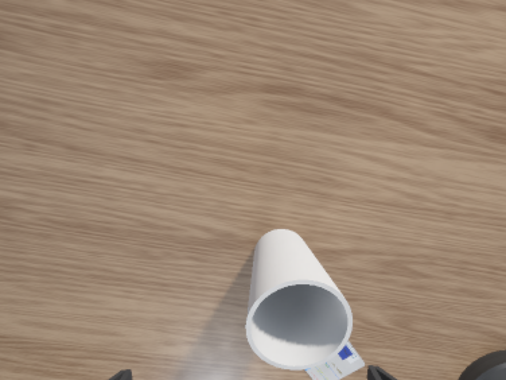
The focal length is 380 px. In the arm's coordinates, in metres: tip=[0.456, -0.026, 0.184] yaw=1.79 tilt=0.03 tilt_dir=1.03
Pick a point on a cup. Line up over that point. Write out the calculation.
Cup: pixel (296, 310)
Spot straight below the gripper: (242, 210)
Offset right in the picture ~ 0.041 m
Offset up in the picture ~ -0.064 m
Picture right, in the arm's axes = (cos(yaw), sin(yaw)) = (cos(1.79), sin(1.79)) = (-0.217, 0.976)
Picture up, in the arm's axes = (-sin(yaw), cos(yaw)) = (-0.976, -0.217)
Move = offset right * picture right + offset up * picture up = 0.041 * (-0.217, 0.976) + (-0.064) * (-0.976, -0.217) = (0.054, 0.054) m
Goal = tip + move = (0.456, -0.026) + (0.054, 0.054) = (0.510, 0.028) m
Length of the move = sqrt(0.054**2 + 0.054**2) = 0.076 m
Lined up before moving (within 0.02 m)? 0.076 >= 0.02, so no
